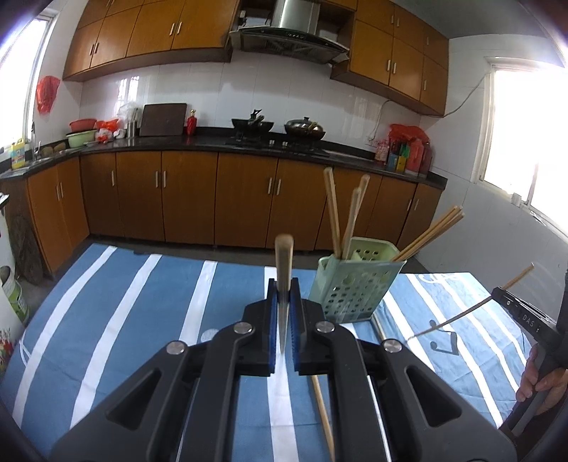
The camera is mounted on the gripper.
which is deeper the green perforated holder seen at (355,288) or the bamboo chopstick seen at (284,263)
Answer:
The green perforated holder
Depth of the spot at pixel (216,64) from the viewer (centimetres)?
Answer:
138.7 centimetres
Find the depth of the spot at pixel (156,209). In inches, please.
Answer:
52.4 inches
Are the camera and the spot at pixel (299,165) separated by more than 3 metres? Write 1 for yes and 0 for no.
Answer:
0
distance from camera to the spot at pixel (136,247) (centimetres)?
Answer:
139.4 centimetres
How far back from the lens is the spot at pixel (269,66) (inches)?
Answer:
57.9 inches
